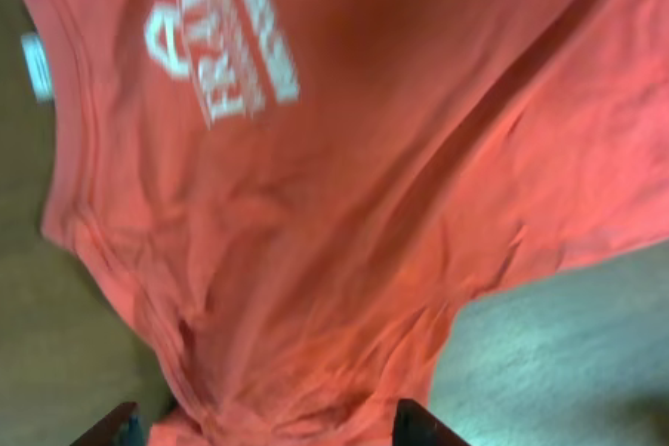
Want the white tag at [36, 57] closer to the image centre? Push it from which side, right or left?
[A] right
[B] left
B
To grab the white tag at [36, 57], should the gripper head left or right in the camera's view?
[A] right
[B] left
B
